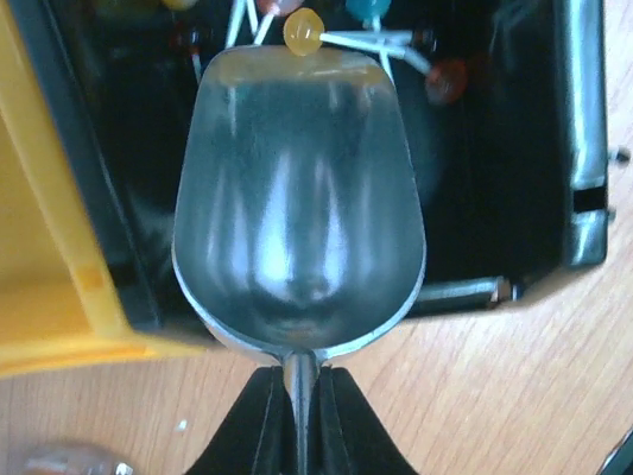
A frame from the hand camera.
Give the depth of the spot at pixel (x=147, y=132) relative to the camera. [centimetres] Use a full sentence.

In camera coordinates, the spot at pixel (x=147, y=132) has a depth of 13.1 cm.

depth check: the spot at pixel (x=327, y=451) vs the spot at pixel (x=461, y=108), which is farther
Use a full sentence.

Out of the spot at pixel (x=327, y=451) and the spot at pixel (x=461, y=108), the one further from the camera is the spot at pixel (x=461, y=108).

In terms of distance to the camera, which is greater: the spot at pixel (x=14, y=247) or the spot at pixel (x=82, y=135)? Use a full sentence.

Seen from the camera, of the spot at pixel (x=14, y=247) and the spot at pixel (x=82, y=135) the further one is the spot at pixel (x=14, y=247).

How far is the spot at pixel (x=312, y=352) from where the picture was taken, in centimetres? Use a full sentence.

The distance between the lens and the spot at pixel (x=312, y=352) is 8.8 cm.

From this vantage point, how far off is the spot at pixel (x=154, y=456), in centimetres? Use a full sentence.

The spot at pixel (x=154, y=456) appears at a camera distance of 24.5 cm.

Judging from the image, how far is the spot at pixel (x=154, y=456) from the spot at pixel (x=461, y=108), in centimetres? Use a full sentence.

A straight line from the spot at pixel (x=154, y=456) to the spot at pixel (x=461, y=108) would be 22.7 cm long.

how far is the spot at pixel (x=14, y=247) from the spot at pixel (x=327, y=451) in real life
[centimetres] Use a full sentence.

In the real scene, the spot at pixel (x=327, y=451) and the spot at pixel (x=14, y=247) are separated by 19.3 cm, point to point.

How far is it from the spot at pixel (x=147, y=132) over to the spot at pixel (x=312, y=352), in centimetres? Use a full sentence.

The distance from the spot at pixel (x=147, y=132) to the spot at pixel (x=312, y=352) is 8.3 cm.

